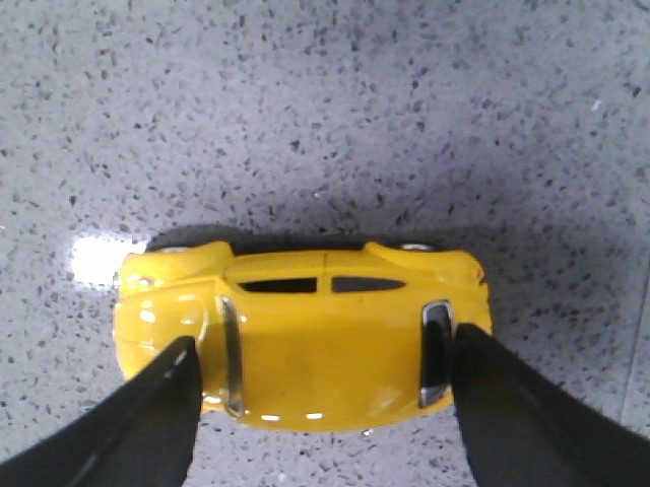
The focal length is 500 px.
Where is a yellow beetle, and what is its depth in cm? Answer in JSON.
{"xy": [319, 340], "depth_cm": 11.7}
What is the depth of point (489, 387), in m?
0.093
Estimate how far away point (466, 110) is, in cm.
14.4
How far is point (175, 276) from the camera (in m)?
0.127
